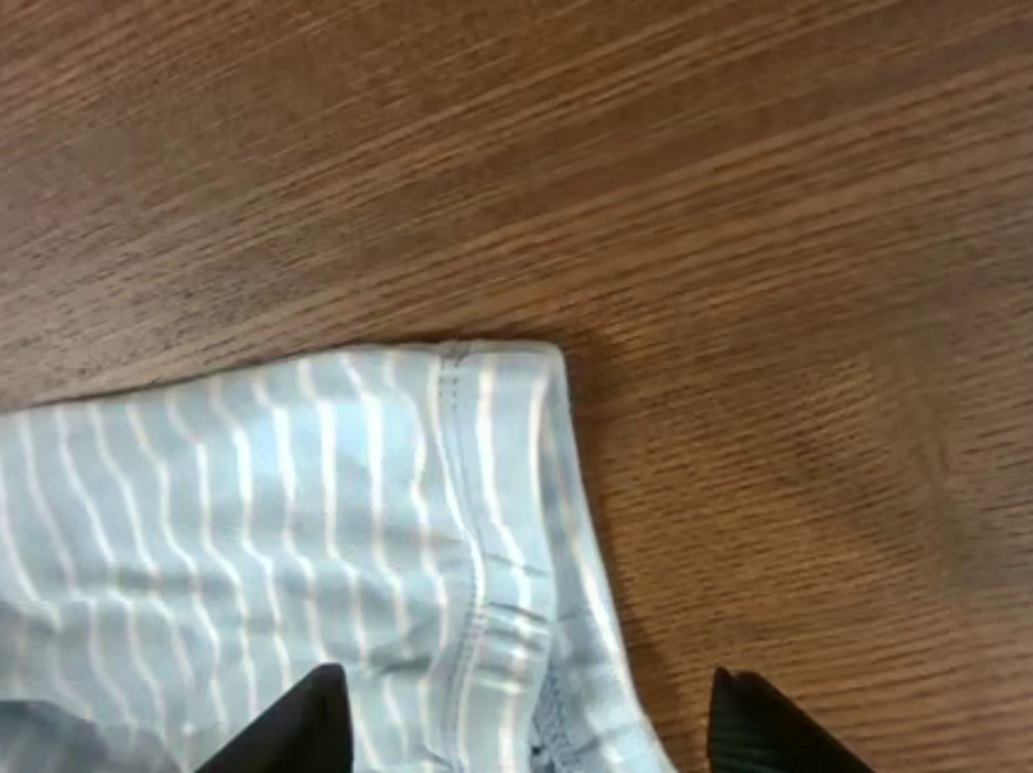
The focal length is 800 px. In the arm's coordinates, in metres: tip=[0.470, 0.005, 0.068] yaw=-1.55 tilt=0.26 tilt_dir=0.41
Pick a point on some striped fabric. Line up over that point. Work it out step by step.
Striped fabric: pixel (57, 599)
Going straight down, the gripper lands at: (588, 509)
Offset right in the image ~ -0.131 m
Offset up in the image ~ -0.029 m
Image right, in the arm's axes = (cos(yaw), sin(yaw)) = (cos(-1.55), sin(-1.55)) = (0.021, -1.000)
Image up, in the arm's axes = (-sin(yaw), cos(yaw)) = (1.000, 0.021)
Move = offset right * image right + offset up * image up = -0.131 * (0.021, -1.000) + (-0.029) * (1.000, 0.021) = (-0.032, 0.130) m
Target = tip + move = (0.470, 0.005) + (-0.032, 0.130) = (0.438, 0.135) m
Length of the move = sqrt((-0.032)**2 + 0.130**2) = 0.134 m
Already lined up (within 0.02 m)? 0.134 >= 0.02, so no
